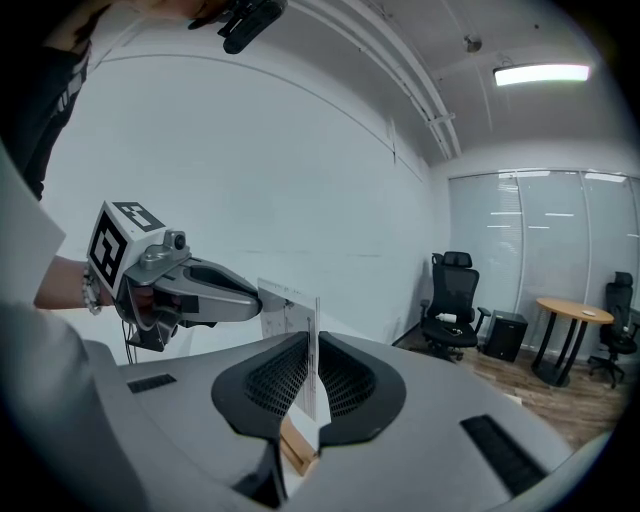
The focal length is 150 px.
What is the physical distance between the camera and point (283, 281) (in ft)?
2.412

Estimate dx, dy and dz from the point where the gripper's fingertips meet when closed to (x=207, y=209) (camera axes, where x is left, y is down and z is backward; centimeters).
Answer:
(44.6, -24.3, -41.6)

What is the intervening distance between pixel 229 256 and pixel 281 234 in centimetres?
25.9

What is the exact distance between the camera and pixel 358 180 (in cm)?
99.5

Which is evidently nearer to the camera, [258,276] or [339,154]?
[258,276]

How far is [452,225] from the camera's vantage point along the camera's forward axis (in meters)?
1.791

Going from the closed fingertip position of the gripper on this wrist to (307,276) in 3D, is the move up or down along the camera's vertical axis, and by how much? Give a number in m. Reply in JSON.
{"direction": "down", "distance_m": 0.059}

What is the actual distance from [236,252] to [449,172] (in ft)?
9.679

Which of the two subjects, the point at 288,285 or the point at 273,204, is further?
the point at 288,285

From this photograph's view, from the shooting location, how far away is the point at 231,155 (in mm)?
546

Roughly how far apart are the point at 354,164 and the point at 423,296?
2.099 meters

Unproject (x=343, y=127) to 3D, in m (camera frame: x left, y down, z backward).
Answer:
(-0.180, -0.927, -0.891)

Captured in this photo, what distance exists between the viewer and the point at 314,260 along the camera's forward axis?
0.831 m

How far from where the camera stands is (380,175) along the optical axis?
1.149 m

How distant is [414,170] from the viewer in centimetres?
157.2

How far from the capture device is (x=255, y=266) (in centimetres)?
65.4

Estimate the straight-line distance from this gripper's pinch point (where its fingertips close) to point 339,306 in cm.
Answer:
91.2

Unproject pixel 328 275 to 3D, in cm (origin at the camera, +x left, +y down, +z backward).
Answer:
(-6.0, 11.7, -89.3)

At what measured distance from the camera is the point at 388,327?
1398 millimetres

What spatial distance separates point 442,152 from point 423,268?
1784mm

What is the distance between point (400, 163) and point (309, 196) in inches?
50.57

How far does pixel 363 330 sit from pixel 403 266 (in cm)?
79.4

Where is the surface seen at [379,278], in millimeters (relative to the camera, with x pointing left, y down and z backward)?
(-512, 190, -1210)

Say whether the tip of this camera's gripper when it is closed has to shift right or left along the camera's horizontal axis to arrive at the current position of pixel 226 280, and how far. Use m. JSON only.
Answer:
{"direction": "left", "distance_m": 0.112}

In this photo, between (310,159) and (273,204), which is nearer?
(273,204)

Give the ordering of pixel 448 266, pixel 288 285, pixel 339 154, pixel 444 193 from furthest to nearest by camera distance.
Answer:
pixel 444 193
pixel 448 266
pixel 339 154
pixel 288 285

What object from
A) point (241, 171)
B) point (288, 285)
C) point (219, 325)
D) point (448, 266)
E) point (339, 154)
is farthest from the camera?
point (448, 266)
